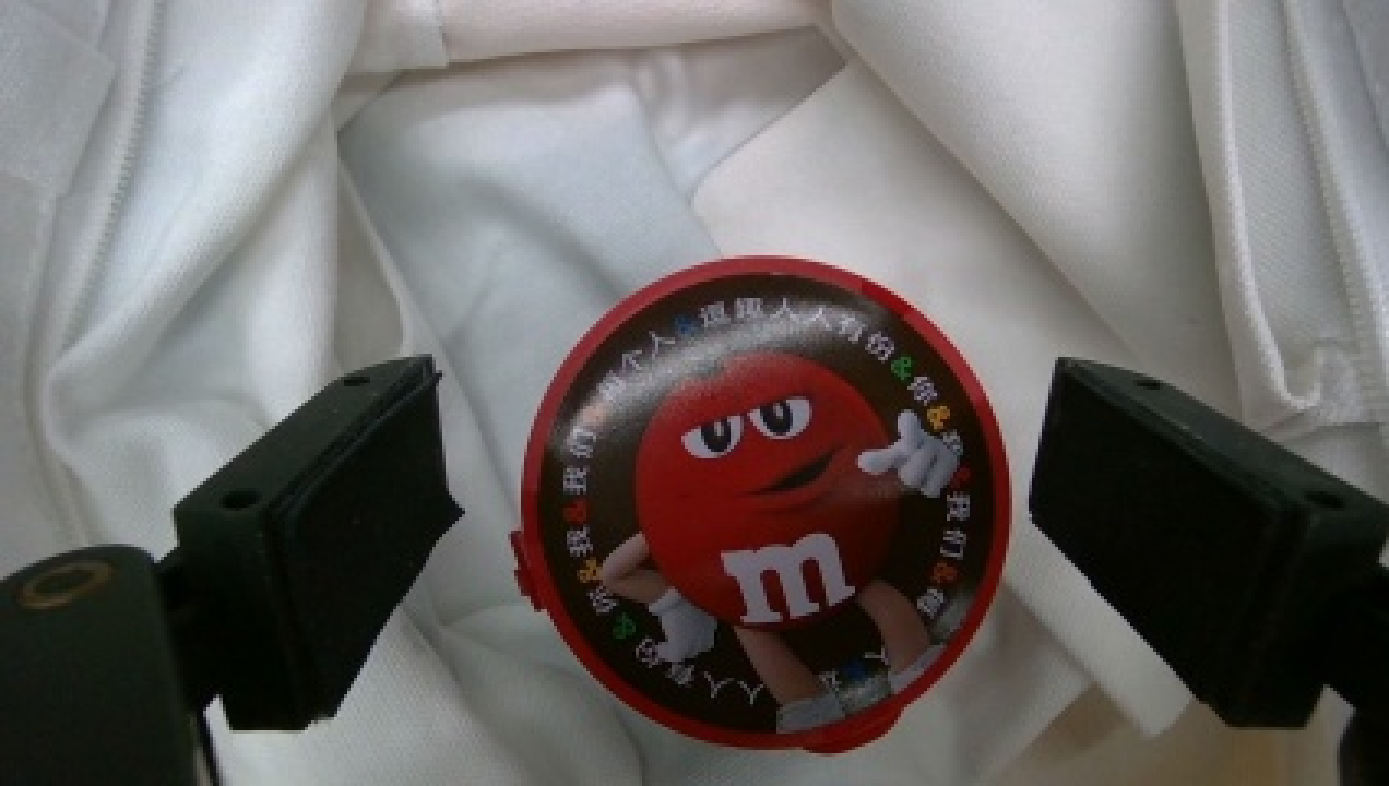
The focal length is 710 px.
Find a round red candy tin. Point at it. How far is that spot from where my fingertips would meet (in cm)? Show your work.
Where the fingertips would meet: at (758, 406), depth ≈ 11.2 cm
Round red candy tin: at (758, 542), depth ≈ 8.8 cm
Forward = object depth - fingertip depth = 8.8 - 11.2 = -2.4 cm
Right of the fingertips ≈ -0.2 cm
Down from the fingertips ≈ 1.6 cm
Straight-line distance = √(forward² + right² + down²) = √((-2.4)² + (-0.2)² + 1.6²) = 2.9 cm
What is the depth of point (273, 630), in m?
0.065
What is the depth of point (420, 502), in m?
0.094
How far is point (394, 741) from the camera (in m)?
0.112
